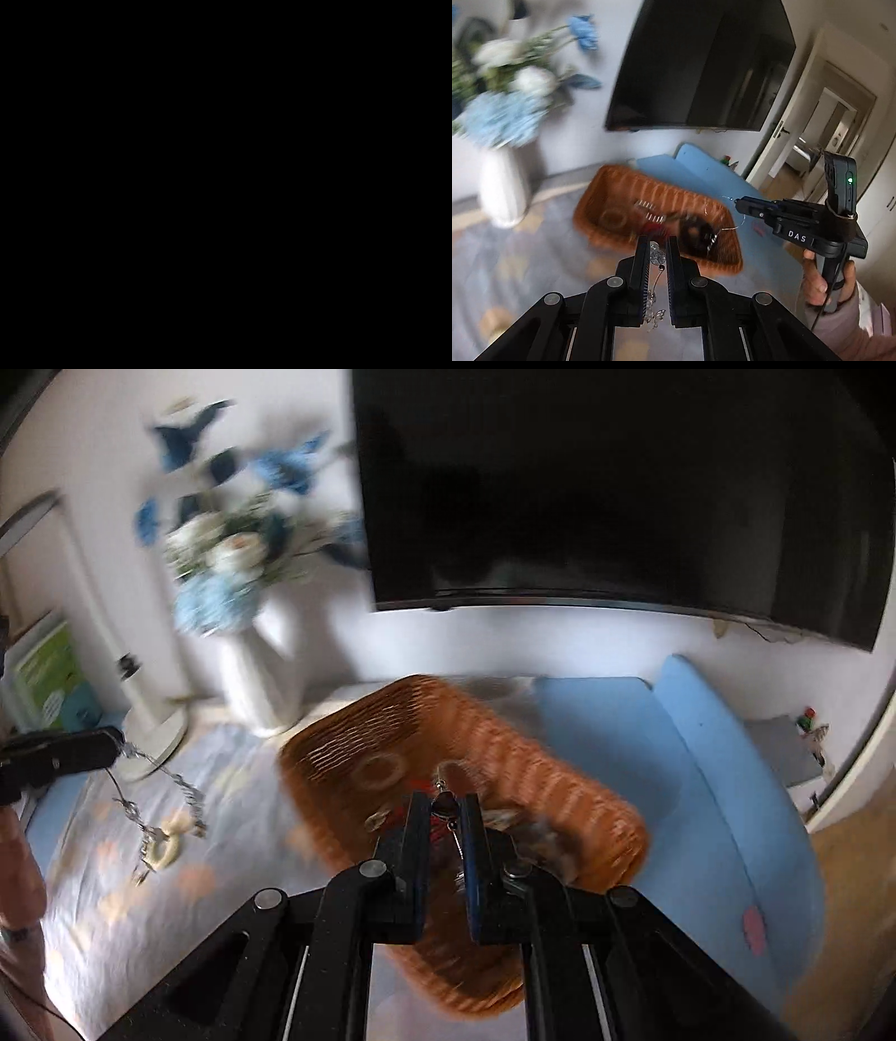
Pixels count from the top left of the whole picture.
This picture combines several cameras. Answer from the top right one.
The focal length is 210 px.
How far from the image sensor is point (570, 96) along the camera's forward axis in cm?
32.2

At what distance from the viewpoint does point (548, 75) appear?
0.18m

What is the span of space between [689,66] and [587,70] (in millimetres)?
192

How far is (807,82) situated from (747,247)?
5.345 ft

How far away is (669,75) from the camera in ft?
1.11

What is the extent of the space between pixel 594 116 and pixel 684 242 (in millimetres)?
313

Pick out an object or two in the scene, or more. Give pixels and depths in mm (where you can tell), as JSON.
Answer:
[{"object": "orange wicker basket", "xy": [610, 190], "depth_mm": 408}, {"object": "silver butterfly chain", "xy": [655, 316]}, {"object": "thin wire hoop", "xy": [722, 213]}]

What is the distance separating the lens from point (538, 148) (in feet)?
1.09

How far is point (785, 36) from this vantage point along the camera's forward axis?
60.6 cm

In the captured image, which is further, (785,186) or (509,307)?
(785,186)

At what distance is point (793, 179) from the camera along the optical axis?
4.18 meters

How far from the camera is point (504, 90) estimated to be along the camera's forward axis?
0.16 meters

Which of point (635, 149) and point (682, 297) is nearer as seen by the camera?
point (682, 297)

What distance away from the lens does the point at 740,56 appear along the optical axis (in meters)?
0.46

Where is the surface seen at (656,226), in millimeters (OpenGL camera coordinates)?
(-33, -85, -370)

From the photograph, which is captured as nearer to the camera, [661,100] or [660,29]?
[660,29]

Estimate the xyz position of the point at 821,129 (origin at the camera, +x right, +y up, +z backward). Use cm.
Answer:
(401.2, 140.3, -439.3)

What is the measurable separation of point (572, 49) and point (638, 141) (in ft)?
1.05
